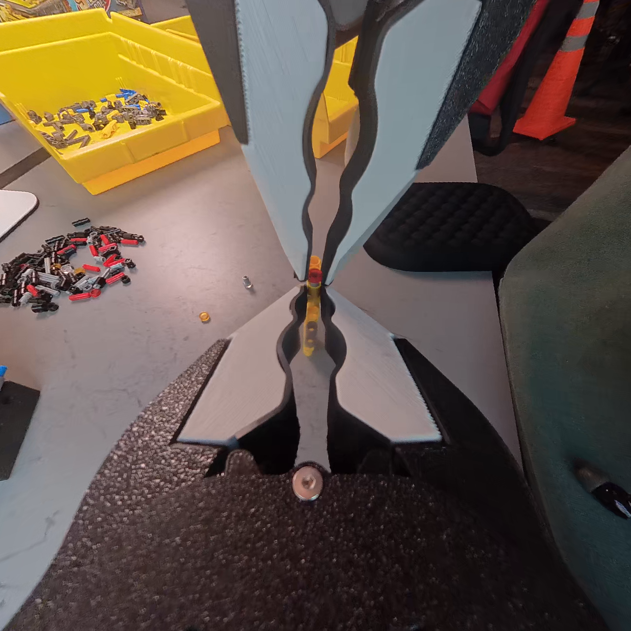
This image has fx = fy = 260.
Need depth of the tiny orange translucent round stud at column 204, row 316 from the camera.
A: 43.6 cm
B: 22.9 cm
B
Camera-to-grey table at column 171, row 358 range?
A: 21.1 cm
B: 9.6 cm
A
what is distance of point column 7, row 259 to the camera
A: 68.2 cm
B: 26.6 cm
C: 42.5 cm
B
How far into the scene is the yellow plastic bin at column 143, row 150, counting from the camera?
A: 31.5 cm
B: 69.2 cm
A
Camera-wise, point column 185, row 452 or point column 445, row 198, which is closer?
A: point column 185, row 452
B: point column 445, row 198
A
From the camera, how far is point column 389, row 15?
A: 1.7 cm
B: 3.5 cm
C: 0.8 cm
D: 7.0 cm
D
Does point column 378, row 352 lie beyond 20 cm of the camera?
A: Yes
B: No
B
